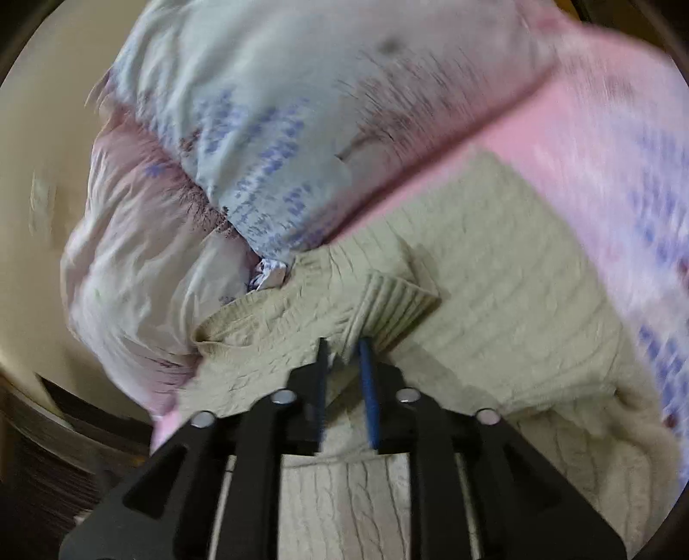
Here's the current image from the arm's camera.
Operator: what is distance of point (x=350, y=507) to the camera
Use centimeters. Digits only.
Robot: 9.5
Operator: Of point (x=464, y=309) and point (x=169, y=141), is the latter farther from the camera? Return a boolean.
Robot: True
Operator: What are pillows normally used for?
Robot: They support the head and neck while someone rests or sleeps.
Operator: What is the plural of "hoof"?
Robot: Hooves or hoofs
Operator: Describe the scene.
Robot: A pale beige-grey knitted garment is spread out on a bed with pink, white and blue floral bedding. Patterned pillows rest behind it, near a plain cream-coloured surface. The dark jaws of a gripper reach in from the bottom, over the knitted fabric.
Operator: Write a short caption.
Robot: A robotic gripper reaches over a pale cable-knit garment on a floral bed.
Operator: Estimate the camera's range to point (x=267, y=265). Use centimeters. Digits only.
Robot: 26.7
